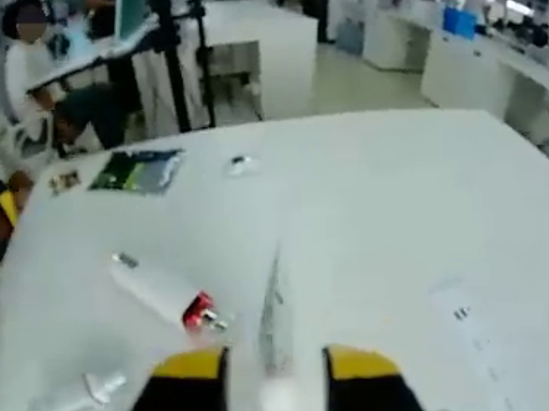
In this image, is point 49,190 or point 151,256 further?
point 49,190

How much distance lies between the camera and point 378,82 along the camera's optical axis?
2.783 m

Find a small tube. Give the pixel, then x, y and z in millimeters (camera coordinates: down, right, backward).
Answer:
(82, 398), at (170, -171, -191)

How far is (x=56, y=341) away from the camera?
253 mm

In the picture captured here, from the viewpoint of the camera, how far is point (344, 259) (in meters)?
0.347

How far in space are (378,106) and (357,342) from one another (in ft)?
7.911

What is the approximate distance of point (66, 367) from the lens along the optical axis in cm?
23.2

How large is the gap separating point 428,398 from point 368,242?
0.666 ft

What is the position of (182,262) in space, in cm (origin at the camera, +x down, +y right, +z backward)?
(6.7, -10.8, -34.5)

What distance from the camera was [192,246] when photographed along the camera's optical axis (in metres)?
0.363

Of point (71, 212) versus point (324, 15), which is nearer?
point (71, 212)

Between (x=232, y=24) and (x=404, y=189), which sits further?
(x=232, y=24)

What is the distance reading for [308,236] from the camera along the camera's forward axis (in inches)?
14.78

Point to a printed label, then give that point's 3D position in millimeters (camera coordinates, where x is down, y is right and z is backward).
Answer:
(476, 309), at (119, 234, -283)

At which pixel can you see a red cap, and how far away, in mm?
(199,312), 263 mm

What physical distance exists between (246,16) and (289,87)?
60.8 cm

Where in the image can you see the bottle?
(275, 291)

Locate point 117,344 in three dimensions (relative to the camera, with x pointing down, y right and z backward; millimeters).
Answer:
(142, -162, -262)

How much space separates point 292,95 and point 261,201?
1.743 meters

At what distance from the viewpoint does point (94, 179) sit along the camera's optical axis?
468mm

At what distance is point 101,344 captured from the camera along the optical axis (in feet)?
0.850
